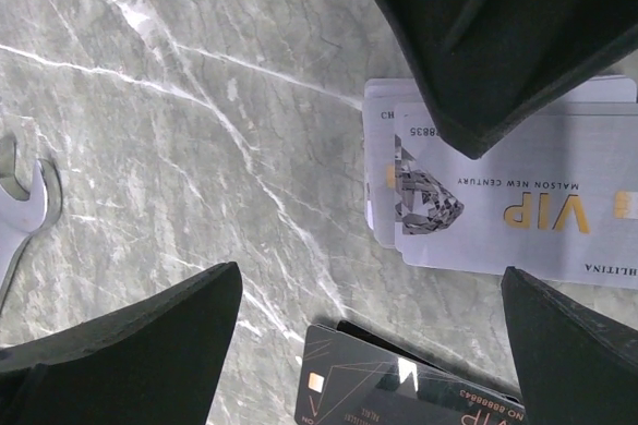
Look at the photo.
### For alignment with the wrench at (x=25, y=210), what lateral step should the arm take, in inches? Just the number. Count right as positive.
-7.3

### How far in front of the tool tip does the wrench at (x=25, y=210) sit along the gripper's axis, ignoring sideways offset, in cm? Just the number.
7.5

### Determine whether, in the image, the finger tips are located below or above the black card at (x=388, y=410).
above

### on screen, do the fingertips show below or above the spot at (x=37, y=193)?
below

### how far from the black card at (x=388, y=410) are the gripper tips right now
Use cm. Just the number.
7.9

